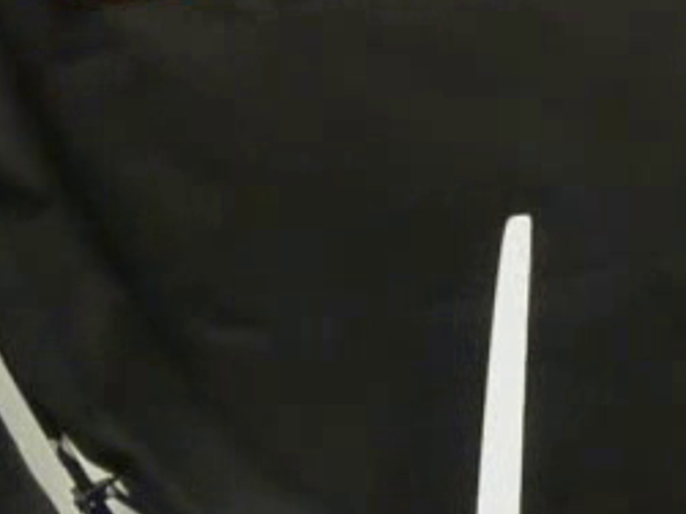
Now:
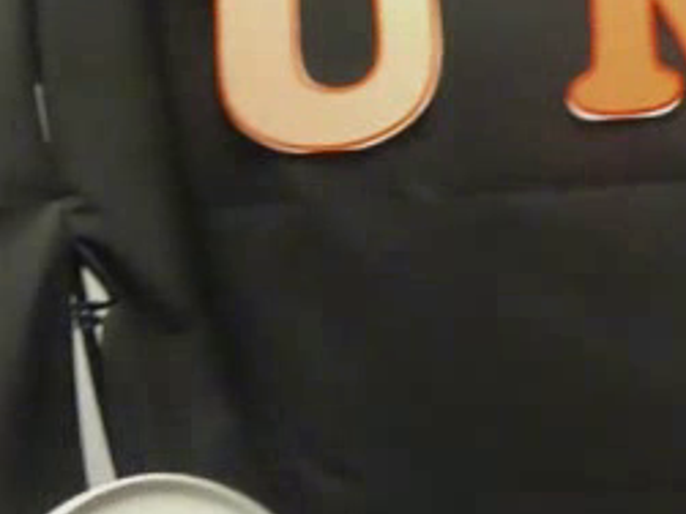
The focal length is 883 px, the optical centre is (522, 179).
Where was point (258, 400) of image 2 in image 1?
[135, 264]
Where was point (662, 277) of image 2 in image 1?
[515, 55]
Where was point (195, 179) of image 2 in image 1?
[21, 45]
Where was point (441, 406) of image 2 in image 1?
[319, 228]
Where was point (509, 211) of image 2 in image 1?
[346, 13]
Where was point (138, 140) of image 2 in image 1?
out of view
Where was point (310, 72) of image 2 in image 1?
out of view
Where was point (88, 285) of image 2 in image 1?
out of view
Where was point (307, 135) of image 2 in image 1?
out of view
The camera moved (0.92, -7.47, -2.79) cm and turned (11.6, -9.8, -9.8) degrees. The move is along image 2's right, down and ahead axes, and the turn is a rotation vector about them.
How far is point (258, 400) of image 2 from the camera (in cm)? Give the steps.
Match in image 1: (135, 264)
Lens distortion: too large to triangulate
Depth by eye ≈ 116.3 cm
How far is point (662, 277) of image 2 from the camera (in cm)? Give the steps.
Match in image 1: (515, 55)
Lens distortion: too large to triangulate
Depth by eye ≈ 100.5 cm
